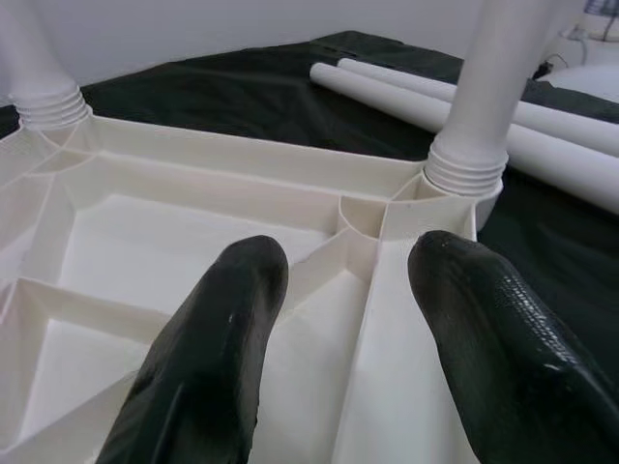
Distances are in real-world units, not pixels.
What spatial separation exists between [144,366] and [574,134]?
346 millimetres

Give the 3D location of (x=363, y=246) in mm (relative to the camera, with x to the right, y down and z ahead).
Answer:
(26, 7, 201)

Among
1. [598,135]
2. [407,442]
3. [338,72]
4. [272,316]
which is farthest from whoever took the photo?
[338,72]

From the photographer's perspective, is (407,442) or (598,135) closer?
(407,442)

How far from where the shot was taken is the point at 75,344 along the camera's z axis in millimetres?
173

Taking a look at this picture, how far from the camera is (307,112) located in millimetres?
372

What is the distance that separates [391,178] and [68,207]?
0.20m

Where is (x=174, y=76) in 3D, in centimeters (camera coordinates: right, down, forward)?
(-14.9, -16.9, 42.2)

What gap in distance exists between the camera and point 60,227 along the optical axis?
8.80 inches

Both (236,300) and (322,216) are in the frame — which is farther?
(322,216)

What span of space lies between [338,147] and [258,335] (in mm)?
262

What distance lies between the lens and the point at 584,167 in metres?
0.26

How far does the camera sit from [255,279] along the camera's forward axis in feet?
0.25

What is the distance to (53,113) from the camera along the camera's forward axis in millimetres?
264

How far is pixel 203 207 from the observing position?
0.25 metres

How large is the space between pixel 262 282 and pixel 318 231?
154 millimetres

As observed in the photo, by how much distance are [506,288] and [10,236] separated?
0.26 metres

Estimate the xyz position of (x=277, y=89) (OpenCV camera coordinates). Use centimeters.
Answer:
(-3.7, -15.1, 41.2)

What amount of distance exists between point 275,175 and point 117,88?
26.5cm

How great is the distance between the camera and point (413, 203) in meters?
0.21

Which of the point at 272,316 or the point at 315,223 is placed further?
the point at 315,223

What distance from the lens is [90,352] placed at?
170 millimetres

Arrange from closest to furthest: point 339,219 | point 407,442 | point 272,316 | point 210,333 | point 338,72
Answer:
point 210,333
point 272,316
point 407,442
point 339,219
point 338,72
